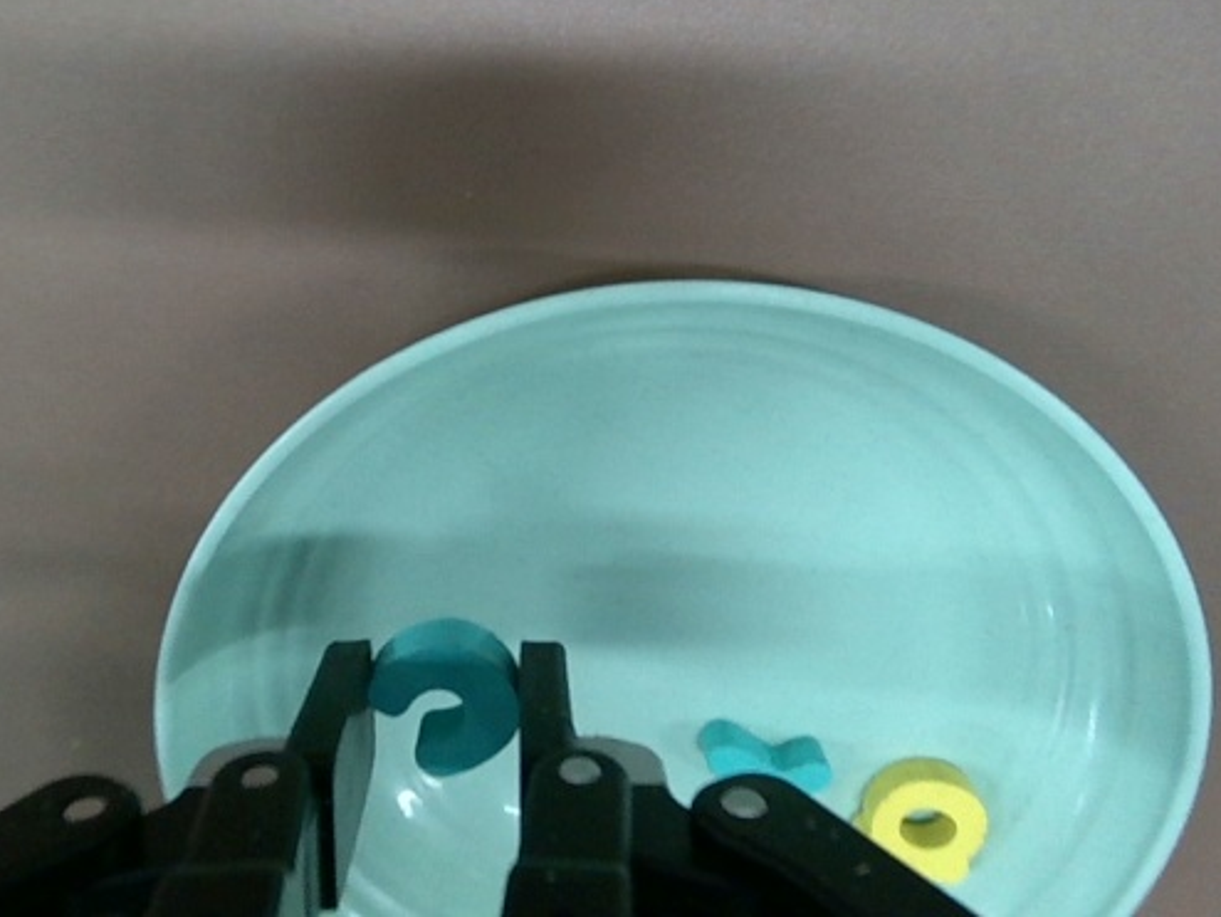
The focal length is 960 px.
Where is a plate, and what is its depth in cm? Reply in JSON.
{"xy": [787, 510], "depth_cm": 18.7}
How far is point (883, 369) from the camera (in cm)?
16.9
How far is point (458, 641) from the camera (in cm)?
14.7
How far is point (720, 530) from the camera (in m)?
0.190
